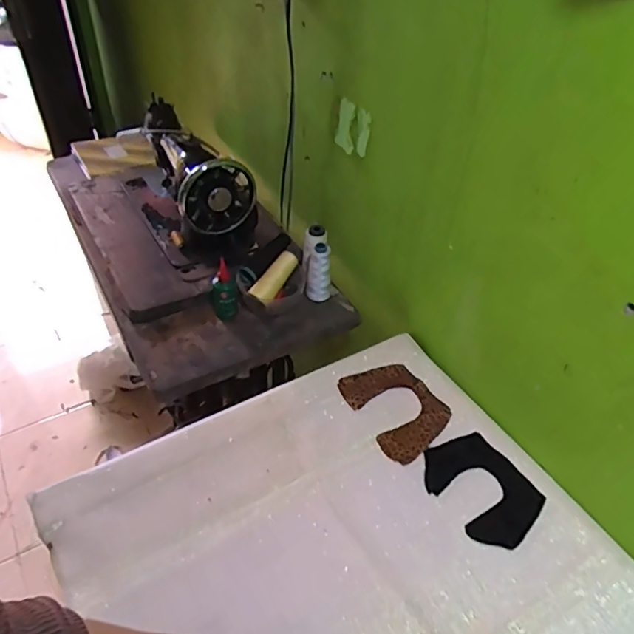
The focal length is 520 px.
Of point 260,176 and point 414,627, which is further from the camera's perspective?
point 260,176

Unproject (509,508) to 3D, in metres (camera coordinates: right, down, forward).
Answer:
(0.252, 0.250, 0.683)

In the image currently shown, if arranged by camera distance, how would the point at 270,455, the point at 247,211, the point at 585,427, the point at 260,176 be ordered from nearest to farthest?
the point at 585,427 < the point at 270,455 < the point at 247,211 < the point at 260,176

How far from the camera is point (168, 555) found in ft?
2.06

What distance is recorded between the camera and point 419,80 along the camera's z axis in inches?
28.40

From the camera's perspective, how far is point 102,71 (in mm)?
2151

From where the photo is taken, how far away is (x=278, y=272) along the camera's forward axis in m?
0.92

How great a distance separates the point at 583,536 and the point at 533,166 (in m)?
0.46

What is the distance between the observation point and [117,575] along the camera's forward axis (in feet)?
1.98

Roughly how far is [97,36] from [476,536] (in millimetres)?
2029

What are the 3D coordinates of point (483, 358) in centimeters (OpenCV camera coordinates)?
(24.5, 6.1, 76.8)

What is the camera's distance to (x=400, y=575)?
617 mm

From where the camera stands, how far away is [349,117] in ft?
2.83

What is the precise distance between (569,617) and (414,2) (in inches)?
29.95

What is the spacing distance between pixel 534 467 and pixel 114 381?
1.26 metres

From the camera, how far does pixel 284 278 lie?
3.072ft

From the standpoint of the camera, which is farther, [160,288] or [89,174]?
[89,174]

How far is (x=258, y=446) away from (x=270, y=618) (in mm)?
217

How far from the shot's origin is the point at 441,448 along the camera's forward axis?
29.38 inches

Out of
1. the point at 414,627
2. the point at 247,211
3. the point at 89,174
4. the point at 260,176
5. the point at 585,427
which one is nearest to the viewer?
the point at 414,627

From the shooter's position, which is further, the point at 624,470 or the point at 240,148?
the point at 240,148

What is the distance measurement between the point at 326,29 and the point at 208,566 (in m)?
0.79

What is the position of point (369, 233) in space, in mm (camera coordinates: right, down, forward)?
(94, -151, 940)
